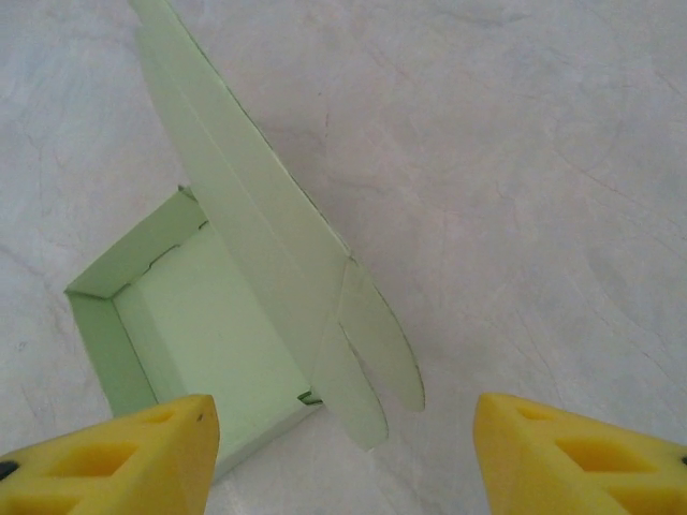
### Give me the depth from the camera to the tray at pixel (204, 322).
around 276 millimeters

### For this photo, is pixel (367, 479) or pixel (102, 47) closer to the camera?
pixel (367, 479)

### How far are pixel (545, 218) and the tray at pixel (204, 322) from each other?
around 217 millimeters

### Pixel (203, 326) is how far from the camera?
around 276 millimeters

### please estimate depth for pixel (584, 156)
around 235 millimeters

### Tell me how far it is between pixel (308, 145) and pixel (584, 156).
around 168 millimeters

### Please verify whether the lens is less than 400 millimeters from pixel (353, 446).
yep

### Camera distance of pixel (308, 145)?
around 286 millimeters

